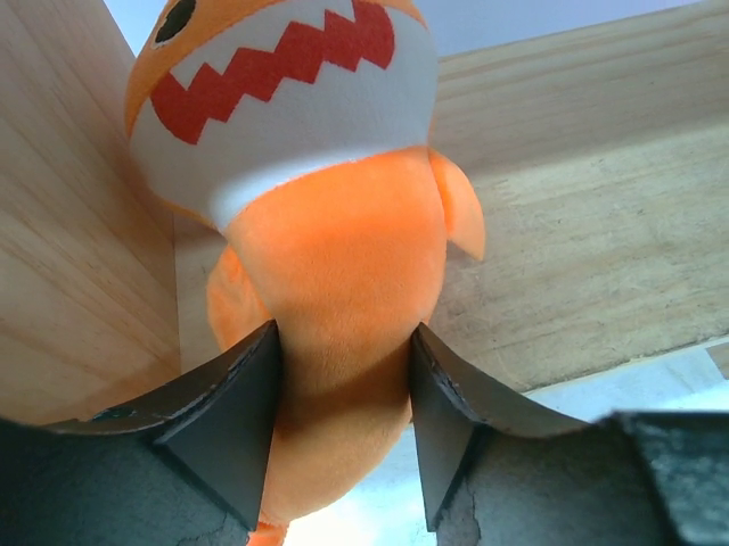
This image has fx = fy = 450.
- The spot at 652,190 — depth?
- 21.2 centimetres
- Which one is more distant from the lens: the spot at 363,329 or the spot at 694,261?
- the spot at 694,261
- what depth is the spot at 690,97 at
- 23.9 centimetres
- Is distance camera to the spot at 572,262 smaller than 31 centimetres? (Y/N)
- Y
